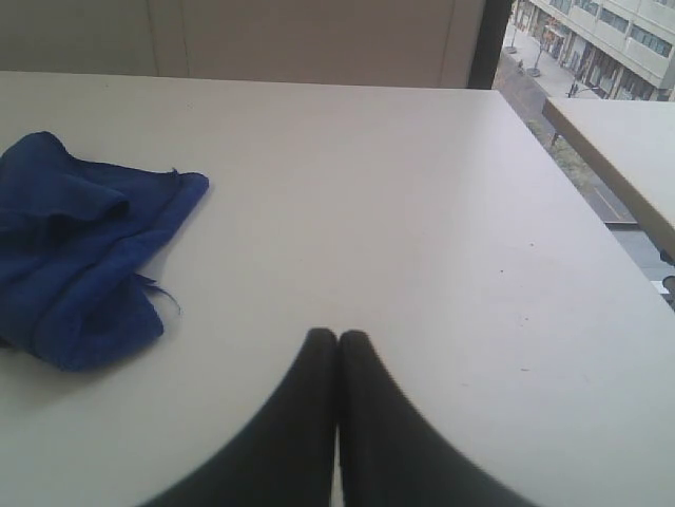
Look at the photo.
From the lens, the crumpled blue towel near (80,248) is about 38 centimetres away.
For the fingers to line up with the crumpled blue towel near (80,248), the hand should shift 18 centimetres left.
